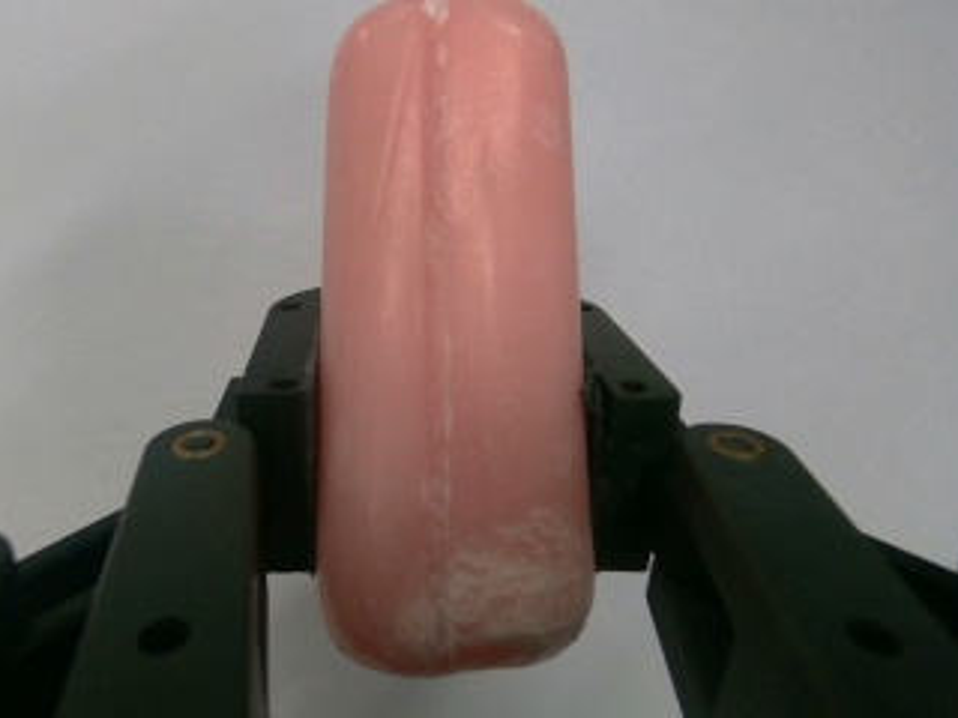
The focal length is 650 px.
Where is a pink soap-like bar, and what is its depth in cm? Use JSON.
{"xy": [453, 456], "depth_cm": 7.5}
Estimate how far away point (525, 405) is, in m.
0.077
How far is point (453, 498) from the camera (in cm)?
7.4
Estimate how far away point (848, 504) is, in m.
0.161
